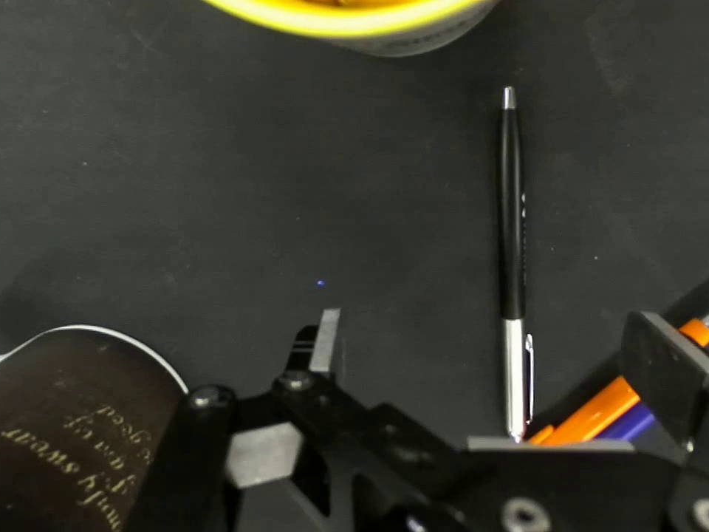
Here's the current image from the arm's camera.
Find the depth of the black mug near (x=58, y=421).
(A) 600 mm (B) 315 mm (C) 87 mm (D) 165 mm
D
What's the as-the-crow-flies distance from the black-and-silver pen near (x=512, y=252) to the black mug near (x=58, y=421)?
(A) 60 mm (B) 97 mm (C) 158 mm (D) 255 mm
C
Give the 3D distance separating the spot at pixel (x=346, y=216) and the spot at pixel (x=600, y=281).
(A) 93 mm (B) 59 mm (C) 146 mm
A
